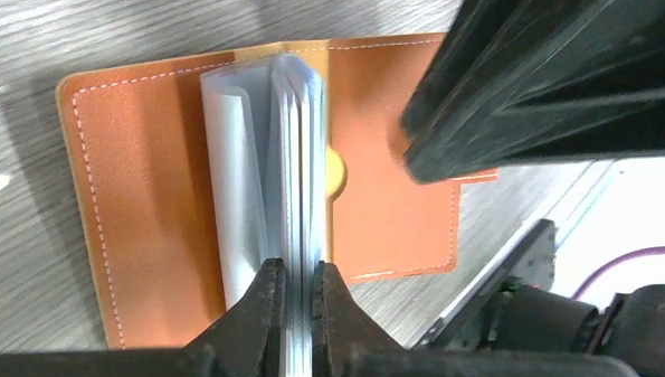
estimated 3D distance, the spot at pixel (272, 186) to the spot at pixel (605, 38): 90 mm.
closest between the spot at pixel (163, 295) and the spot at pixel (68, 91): The spot at pixel (68, 91).
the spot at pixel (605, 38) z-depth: 118 mm.
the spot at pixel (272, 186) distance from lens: 137 mm.
